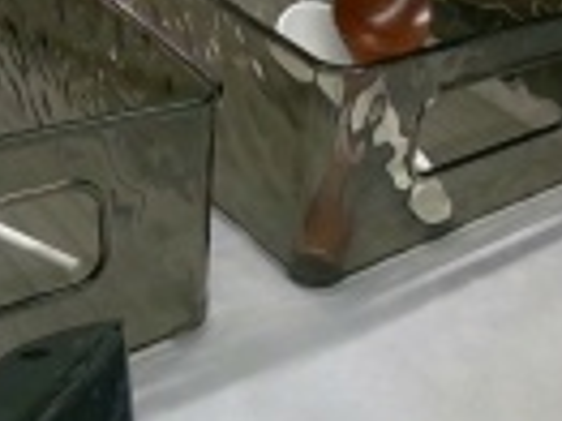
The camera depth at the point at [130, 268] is 248 millimetres.
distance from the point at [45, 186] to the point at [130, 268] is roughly 38 millimetres
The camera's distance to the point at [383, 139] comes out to 274 millimetres.
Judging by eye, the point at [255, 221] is 307 millimetres from the camera.
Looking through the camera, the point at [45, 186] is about 219 millimetres away.
